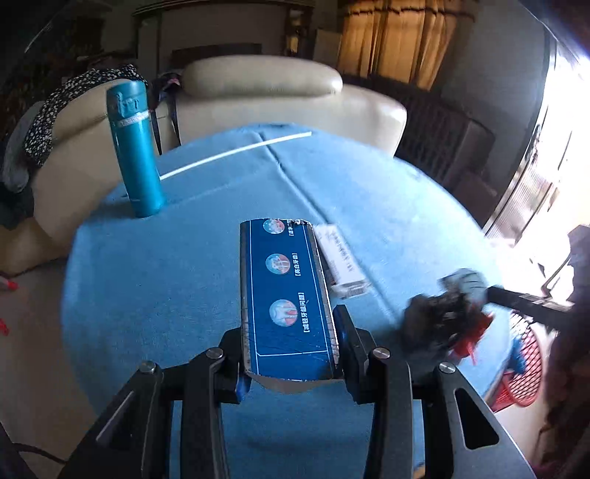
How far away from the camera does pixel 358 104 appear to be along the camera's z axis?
67.8 centimetres

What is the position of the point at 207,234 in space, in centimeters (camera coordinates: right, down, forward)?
(-12.4, -2.6, 30.8)

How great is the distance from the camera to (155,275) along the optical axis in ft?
0.82

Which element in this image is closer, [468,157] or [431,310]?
[431,310]

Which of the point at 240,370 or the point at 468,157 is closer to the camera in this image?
the point at 240,370

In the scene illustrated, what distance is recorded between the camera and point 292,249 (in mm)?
109

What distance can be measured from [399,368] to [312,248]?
6.9cm

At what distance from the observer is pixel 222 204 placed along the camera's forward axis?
35.9 cm

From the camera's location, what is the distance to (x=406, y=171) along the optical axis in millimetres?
569

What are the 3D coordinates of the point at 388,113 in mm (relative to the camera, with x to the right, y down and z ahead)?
(371, -551, 717)

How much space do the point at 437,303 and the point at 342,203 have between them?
0.26m

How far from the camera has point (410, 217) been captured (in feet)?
1.34

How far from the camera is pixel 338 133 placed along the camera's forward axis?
74.1 centimetres

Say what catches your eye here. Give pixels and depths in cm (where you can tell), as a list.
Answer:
- red mesh basket (523, 369)
- blue cloth (154, 279): 24.5 cm
- barcode (354, 290): 25.7 cm
- crumpled black plastic bag (435, 320)
- tall teal metal flask (134, 147): 23.9 cm
- cream leather armchair (265, 92): 56.2 cm

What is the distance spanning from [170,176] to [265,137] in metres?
0.31

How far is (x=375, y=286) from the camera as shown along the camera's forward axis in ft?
0.93

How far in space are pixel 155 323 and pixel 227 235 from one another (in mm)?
158

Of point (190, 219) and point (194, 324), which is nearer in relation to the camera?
point (194, 324)
